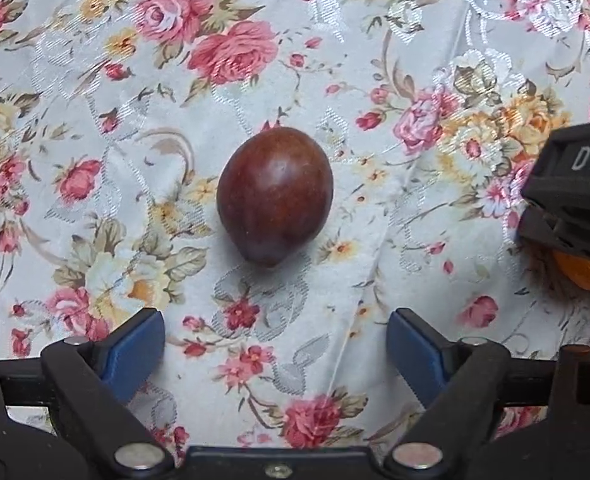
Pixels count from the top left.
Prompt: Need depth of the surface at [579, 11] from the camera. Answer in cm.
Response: 16.0 cm.

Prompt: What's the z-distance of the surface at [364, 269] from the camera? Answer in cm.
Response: 16.0 cm.

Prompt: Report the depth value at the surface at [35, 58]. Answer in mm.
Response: 147 mm.

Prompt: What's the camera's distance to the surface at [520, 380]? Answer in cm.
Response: 8.9 cm.

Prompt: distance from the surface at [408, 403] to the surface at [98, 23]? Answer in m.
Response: 0.179 m.

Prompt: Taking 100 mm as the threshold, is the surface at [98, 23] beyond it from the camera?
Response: Yes.

